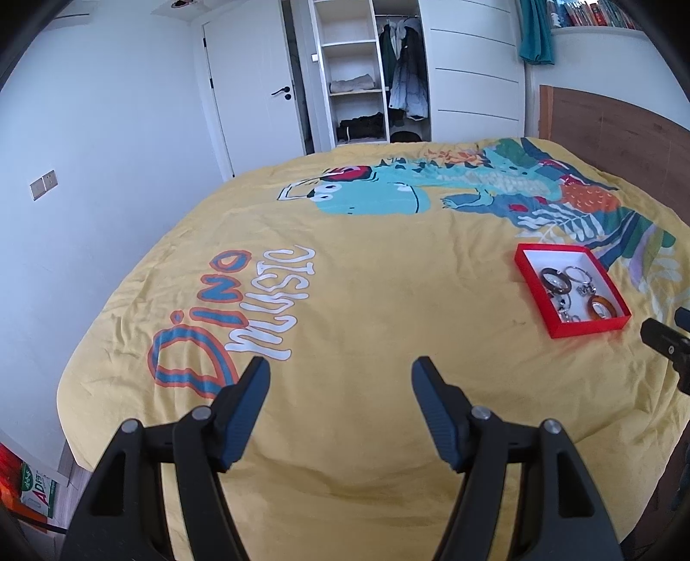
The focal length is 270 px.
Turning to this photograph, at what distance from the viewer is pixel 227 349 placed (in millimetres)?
358

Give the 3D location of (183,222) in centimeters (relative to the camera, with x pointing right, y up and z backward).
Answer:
(-61.3, 26.6, -86.8)

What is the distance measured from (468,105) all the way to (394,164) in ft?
3.310

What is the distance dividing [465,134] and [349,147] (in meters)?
0.867

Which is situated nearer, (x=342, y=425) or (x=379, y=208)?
(x=342, y=425)

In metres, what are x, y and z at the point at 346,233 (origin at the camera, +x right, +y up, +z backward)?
(0.011, 0.129, -0.581)

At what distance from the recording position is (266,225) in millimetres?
652

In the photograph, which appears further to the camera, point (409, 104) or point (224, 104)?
point (224, 104)

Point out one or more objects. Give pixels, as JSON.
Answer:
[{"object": "red box", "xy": [589, 327]}]

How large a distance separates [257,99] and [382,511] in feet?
7.819

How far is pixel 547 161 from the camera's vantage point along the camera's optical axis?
77.1 centimetres

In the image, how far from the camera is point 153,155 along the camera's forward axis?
1.343 meters

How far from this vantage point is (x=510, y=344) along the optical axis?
314 millimetres

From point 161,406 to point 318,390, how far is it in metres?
0.237

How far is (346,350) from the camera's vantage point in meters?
0.342

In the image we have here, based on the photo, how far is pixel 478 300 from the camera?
38.9 cm

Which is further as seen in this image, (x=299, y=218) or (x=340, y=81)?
(x=340, y=81)

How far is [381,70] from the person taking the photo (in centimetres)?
122.6
